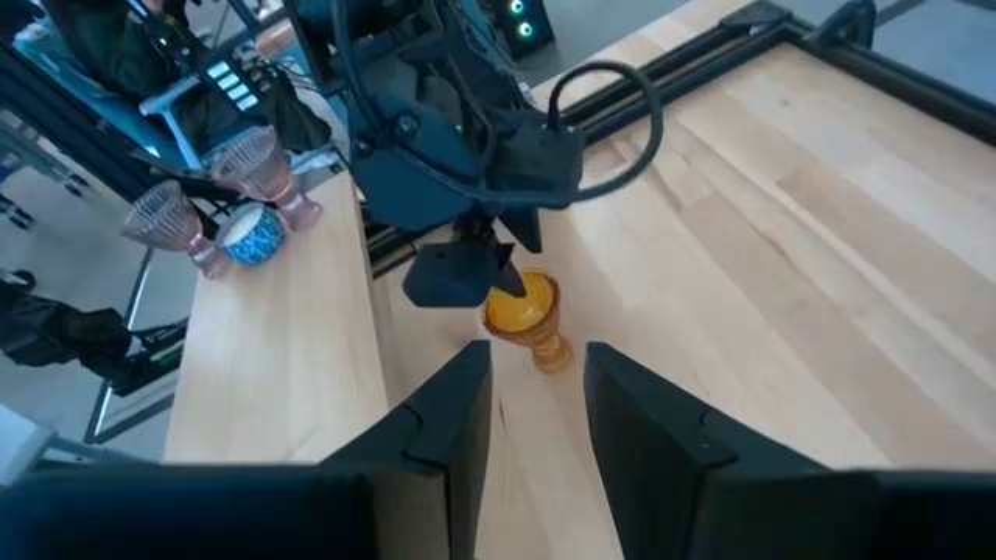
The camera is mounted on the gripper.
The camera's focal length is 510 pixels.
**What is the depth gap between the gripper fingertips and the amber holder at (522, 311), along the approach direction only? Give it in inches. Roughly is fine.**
11 inches.

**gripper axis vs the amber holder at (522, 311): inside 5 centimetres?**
No.

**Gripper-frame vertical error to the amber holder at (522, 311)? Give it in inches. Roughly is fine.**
Down: 5 inches.

